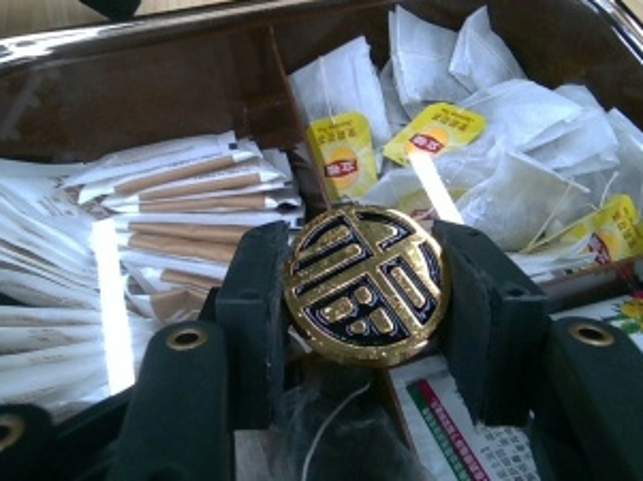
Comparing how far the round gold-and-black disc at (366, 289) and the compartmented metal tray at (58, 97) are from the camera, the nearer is the round gold-and-black disc.
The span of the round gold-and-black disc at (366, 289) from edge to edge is 1.2 inches.
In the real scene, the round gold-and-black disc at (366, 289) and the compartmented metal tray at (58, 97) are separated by 5.7 inches, point to point.
